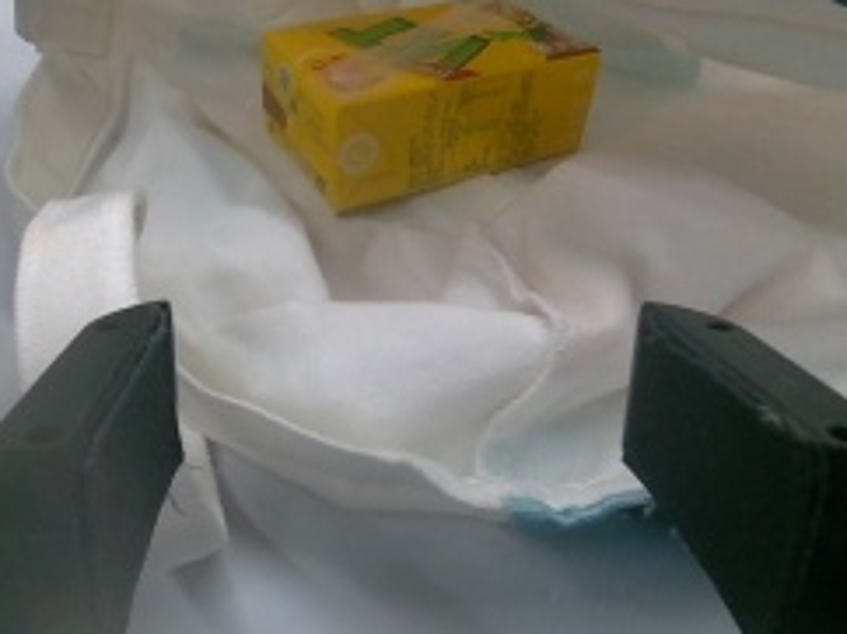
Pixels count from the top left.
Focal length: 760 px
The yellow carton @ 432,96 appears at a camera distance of 24.0 cm.
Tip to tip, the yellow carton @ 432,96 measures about 11.7 cm.
